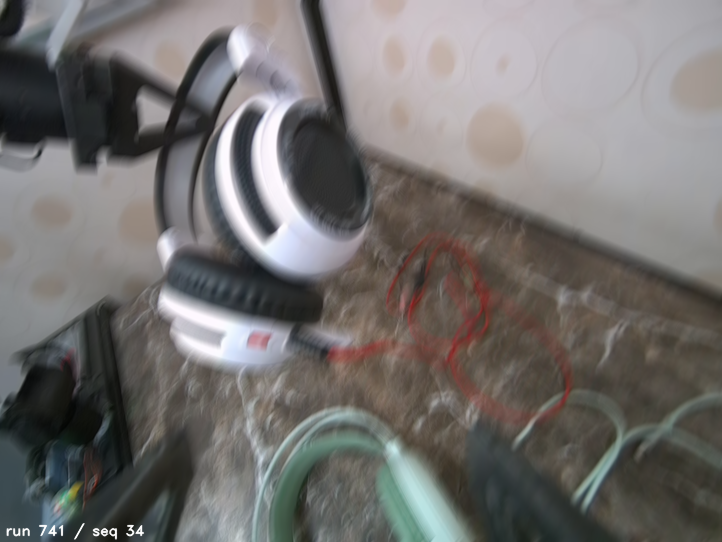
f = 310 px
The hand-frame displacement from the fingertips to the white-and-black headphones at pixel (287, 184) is 19 millimetres to the left, 52 millimetres up and 91 millimetres forward.
